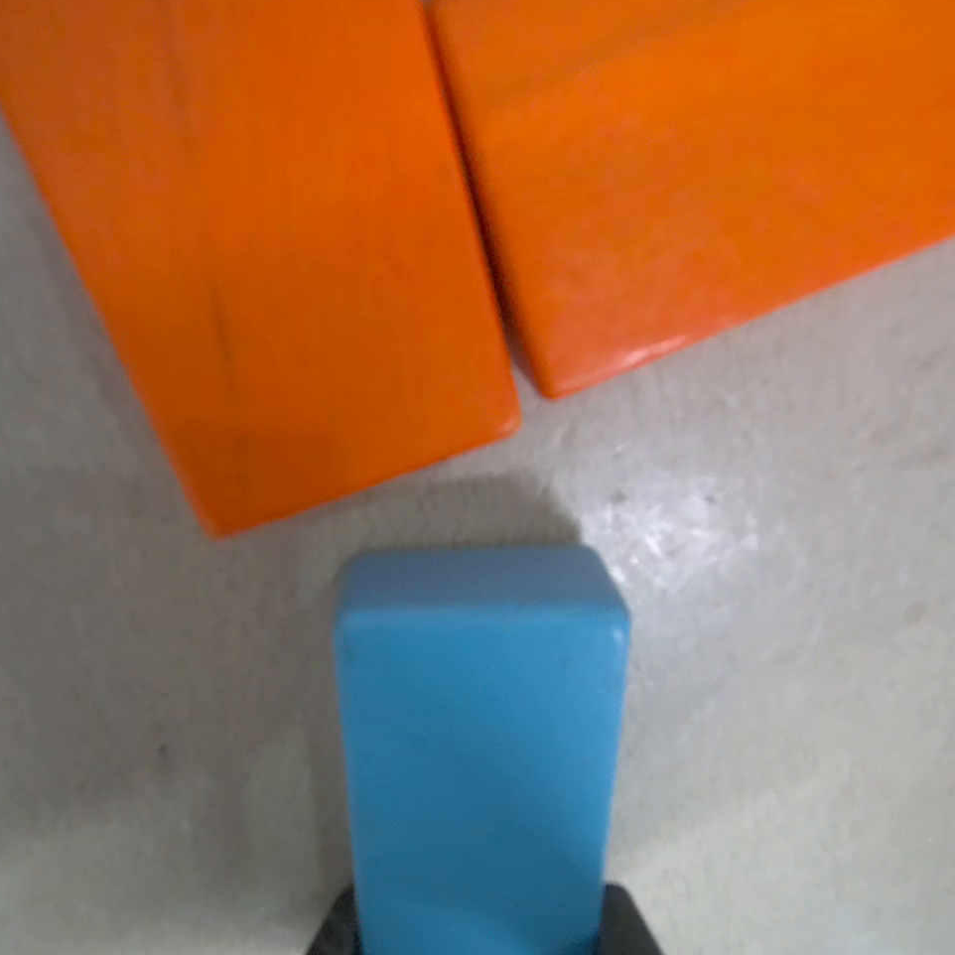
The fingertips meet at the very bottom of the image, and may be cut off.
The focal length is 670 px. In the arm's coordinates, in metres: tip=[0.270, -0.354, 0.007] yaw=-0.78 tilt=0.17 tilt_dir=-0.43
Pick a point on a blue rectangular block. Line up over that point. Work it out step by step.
Blue rectangular block: at (481, 642)
Where the gripper would land: (498, 920)
Offset right in the image ≈ -0.003 m
Offset up in the image ≈ 0.050 m
Image right, in the arm's axes = (cos(yaw), sin(yaw)) = (cos(-0.78), sin(-0.78)) = (0.711, -0.703)
Image up, in the arm's axes = (-sin(yaw), cos(yaw)) = (0.703, 0.711)
Move = offset right × image right + offset up × image up = -0.003 × (0.711, -0.703) + 0.050 × (0.703, 0.711) = (0.033, 0.038) m
Goal = tip + move = (0.270, -0.354) + (0.033, 0.038) = (0.303, -0.316) m
Length of the move = √(0.033² + 0.038²) = 0.050 m
Lined up before the move (within 0.02 m)? 0.050 ≥ 0.02, so no
